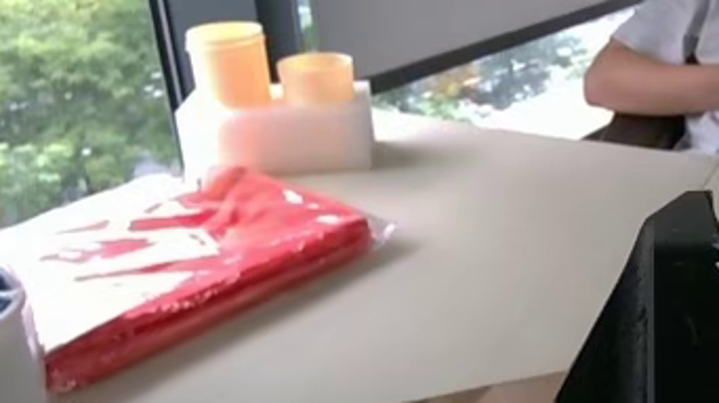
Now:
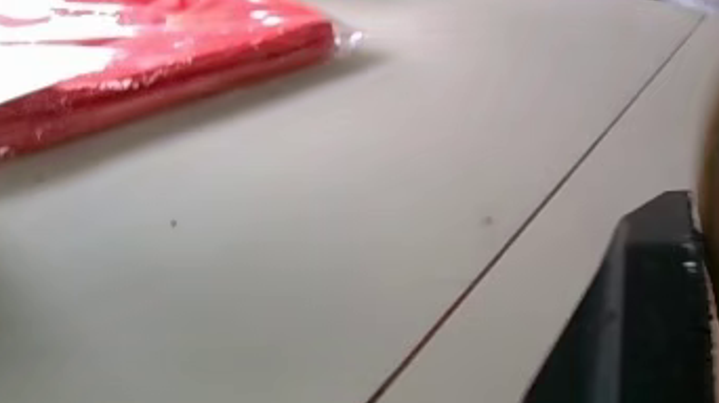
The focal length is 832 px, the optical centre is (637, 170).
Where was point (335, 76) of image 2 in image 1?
[371, 270]
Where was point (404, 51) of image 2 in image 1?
[435, 236]
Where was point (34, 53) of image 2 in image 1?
[104, 285]
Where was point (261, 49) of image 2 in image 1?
[303, 254]
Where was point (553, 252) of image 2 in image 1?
out of view
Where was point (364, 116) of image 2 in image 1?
[397, 307]
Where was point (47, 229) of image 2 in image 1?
out of view
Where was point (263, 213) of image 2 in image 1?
out of view
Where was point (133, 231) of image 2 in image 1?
out of view
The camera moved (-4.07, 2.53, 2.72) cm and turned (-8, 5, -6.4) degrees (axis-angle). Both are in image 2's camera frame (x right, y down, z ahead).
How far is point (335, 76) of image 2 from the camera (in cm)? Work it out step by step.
Same point in image 1: (371, 270)
Lens distortion: small
With the camera's turn undone = (371, 270) rotated by (8, -5, 6.4) degrees = (287, 120)
Parallax in x = 287 - 335 = -48 px
Pixels from centre = 287 - 637 = -350 px
Depth = (focal length × move right - pixels from centre × move ahead) / parallax = (832 × (-4.07) - (-350) × 2.72) / (-48) = (-3386.24 - (-952)) / (-48) = -2434.24 / (-48) = 50.7 cm
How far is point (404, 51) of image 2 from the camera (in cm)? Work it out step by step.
Same point in image 1: (435, 236)
Lens distortion: small
With the camera's turn undone = (435, 236) rotated by (8, -5, 6.4) degrees = (356, 92)
Parallax in x = 356 - 404 = -48 px
Pixels from centre = 356 - 637 = -281 px
Depth = (focal length × move right - pixels from centre × move ahead) / parallax = (832 × (-4.07) - (-281) × 2.72) / (-48) = (-3386.24 - (-764.32)) / (-48) = -2621.92 / (-48) = 54.6 cm
